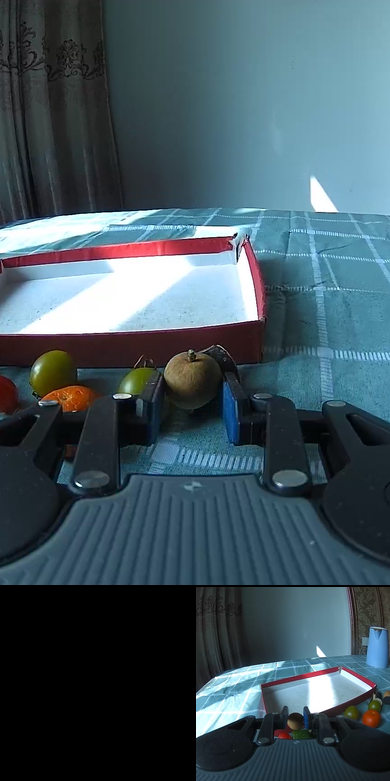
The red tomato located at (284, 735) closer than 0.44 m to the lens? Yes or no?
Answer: yes
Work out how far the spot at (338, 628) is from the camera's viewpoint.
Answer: 1.012 m
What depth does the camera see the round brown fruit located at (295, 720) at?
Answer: 0.148 m
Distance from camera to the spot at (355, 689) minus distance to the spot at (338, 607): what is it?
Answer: -0.577 m
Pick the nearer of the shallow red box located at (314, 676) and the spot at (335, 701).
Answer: the spot at (335, 701)
